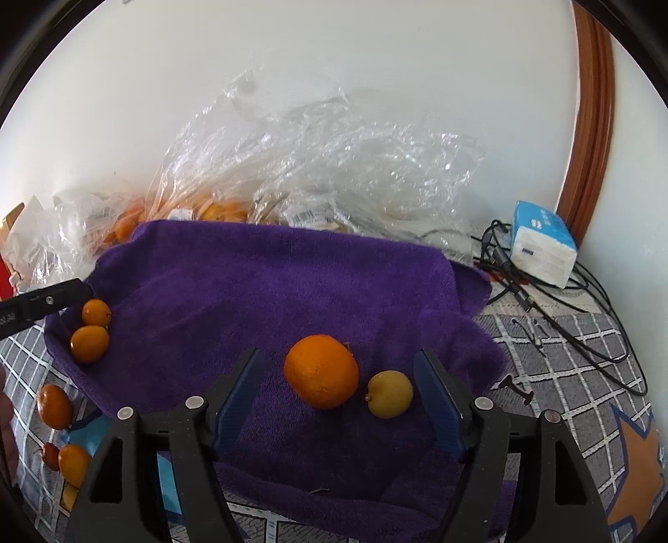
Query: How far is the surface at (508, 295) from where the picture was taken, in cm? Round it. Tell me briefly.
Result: The surface at (508, 295) has a depth from the camera of 22 centimeters.
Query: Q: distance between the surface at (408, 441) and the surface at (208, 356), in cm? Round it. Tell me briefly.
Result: The Euclidean distance from the surface at (408, 441) to the surface at (208, 356) measures 14 centimeters.
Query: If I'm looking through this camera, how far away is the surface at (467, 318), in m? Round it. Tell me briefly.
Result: Looking through the camera, the surface at (467, 318) is about 0.15 meters away.
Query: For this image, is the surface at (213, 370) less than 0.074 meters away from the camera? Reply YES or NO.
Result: NO.
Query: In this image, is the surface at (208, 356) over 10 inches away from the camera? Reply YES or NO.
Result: NO.
